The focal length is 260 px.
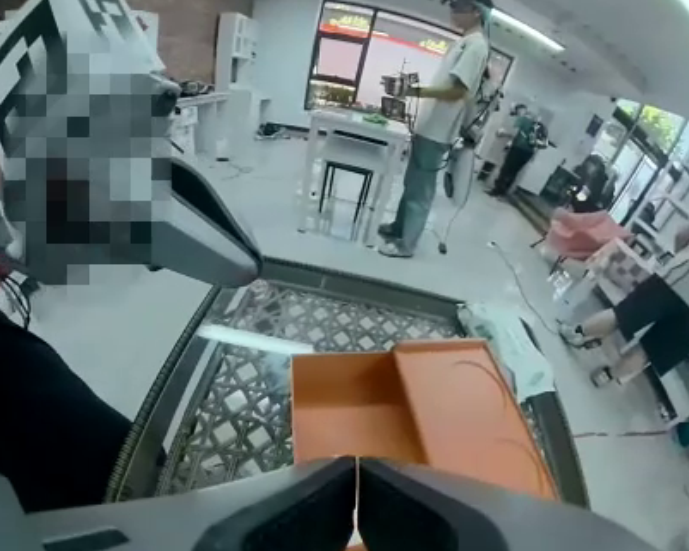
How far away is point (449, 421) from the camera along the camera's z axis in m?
0.22

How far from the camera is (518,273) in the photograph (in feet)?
7.03

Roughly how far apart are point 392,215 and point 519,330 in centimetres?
219.1

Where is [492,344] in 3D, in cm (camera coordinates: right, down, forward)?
(23.6, 10.2, 36.4)

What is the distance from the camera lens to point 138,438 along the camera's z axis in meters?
0.20

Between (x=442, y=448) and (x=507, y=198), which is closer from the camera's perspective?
(x=442, y=448)

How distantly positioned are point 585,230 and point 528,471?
10.099 ft

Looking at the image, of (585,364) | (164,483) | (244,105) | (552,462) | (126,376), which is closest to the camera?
(164,483)

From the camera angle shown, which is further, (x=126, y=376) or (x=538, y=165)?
(x=538, y=165)

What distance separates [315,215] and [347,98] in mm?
4135

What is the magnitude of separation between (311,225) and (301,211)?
0.14 meters

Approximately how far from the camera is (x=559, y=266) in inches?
101.23

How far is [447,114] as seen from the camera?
1.29 m

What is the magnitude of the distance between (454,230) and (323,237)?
139.0cm

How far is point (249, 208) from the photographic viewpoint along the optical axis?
6.978ft

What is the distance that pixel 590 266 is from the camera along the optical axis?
1.72 m

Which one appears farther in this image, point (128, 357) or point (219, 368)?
point (128, 357)

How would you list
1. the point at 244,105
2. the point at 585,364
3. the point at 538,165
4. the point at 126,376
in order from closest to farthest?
the point at 126,376 → the point at 585,364 → the point at 244,105 → the point at 538,165

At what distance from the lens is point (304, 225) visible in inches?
79.24

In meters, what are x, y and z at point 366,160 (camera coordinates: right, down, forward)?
(0.135, -0.731, 1.621)

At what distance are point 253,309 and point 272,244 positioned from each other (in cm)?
144.4

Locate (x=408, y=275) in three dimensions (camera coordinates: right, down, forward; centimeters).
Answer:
(43.3, -0.6, 174.8)

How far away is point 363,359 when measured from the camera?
0.939 ft
